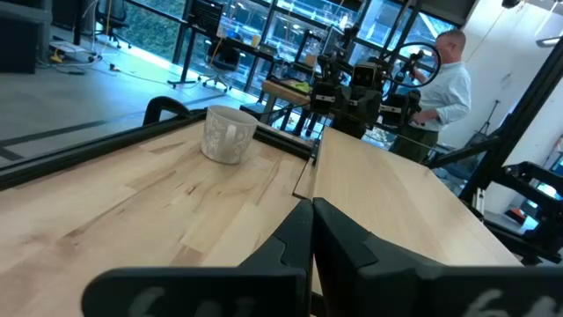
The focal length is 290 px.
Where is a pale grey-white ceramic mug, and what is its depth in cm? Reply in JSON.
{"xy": [231, 124], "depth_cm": 52.0}
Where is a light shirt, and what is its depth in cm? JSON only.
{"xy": [446, 93], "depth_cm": 208.7}
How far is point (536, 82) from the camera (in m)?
0.643
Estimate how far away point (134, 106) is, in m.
2.685
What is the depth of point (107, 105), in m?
2.475
